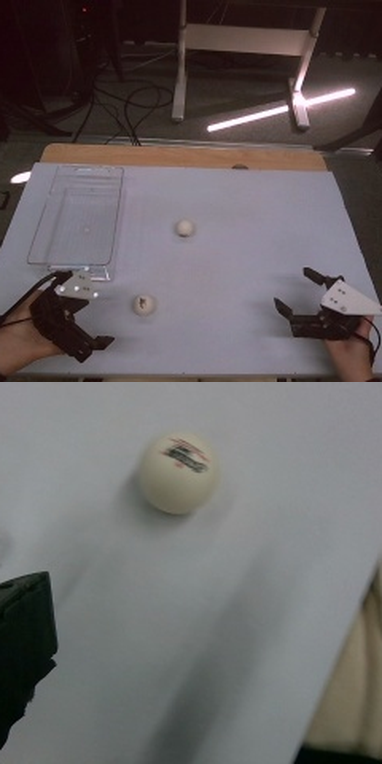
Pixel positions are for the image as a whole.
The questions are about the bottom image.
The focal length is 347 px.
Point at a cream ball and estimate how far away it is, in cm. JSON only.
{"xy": [177, 473], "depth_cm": 15.6}
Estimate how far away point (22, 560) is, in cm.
17.5
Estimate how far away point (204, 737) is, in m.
0.163
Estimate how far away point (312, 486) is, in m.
0.204
